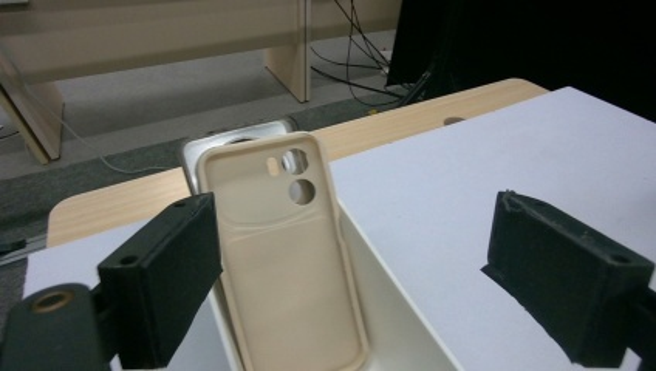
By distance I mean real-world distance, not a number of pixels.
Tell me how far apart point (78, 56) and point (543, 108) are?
1546 millimetres

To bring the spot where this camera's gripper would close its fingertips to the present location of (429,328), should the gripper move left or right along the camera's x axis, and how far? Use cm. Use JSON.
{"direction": "right", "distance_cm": 4.1}

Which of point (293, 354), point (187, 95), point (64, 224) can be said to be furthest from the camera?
point (187, 95)

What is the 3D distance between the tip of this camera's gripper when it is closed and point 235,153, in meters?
0.12

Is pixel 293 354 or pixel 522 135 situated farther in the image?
pixel 522 135

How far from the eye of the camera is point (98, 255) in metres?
0.30

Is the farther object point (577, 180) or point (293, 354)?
point (577, 180)

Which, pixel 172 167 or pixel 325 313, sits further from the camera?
pixel 172 167

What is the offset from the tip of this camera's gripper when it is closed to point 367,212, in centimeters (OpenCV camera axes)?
(3.3, 2.1, 24.0)

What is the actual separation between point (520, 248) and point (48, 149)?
1786mm

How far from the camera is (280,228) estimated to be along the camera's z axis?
0.23m

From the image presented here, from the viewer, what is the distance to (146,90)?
6.250ft

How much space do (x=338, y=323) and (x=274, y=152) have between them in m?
0.12

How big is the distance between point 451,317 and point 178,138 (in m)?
1.55

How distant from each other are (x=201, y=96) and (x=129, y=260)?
1.99 meters

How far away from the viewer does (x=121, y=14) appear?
125.3 cm

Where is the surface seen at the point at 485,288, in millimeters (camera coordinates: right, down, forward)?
(138, 90, 292)

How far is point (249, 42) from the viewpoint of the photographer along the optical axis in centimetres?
153.2

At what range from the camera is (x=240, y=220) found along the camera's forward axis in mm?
219

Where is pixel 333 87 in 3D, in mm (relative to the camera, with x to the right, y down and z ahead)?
(37, -578, 1970)

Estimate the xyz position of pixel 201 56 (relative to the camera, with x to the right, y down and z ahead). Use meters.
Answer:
(-0.556, -0.576, 1.486)

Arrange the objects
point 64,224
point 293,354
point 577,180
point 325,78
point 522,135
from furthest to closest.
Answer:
1. point 325,78
2. point 522,135
3. point 577,180
4. point 64,224
5. point 293,354

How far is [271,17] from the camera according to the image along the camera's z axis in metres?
1.50

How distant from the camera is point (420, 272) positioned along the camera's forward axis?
0.987 feet

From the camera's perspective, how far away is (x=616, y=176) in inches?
16.19

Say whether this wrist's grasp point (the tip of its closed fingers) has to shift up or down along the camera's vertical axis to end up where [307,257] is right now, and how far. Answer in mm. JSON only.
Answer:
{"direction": "down", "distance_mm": 41}

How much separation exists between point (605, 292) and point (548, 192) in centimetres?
38.3
